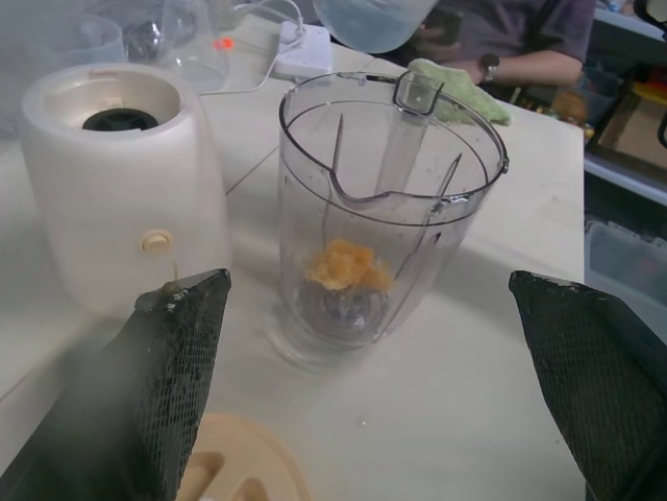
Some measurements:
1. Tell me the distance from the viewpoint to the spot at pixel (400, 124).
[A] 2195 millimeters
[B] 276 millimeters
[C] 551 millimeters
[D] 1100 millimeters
[B]
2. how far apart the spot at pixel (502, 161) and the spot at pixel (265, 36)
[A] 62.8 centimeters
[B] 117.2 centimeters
[A]
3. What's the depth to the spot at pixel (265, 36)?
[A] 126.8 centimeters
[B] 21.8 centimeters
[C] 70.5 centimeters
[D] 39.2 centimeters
[C]
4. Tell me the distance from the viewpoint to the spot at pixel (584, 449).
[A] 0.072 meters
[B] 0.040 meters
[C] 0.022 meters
[A]
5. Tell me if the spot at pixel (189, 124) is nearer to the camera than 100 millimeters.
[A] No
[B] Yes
[A]
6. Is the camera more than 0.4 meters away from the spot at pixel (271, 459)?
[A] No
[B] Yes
[A]
